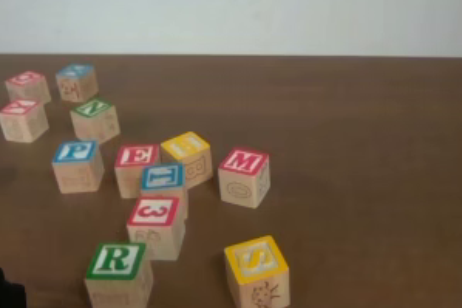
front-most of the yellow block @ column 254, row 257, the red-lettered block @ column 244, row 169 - The yellow block
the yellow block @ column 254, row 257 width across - 29 mm
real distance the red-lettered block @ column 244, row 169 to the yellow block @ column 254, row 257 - 90 mm
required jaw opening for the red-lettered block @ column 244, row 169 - 37 mm
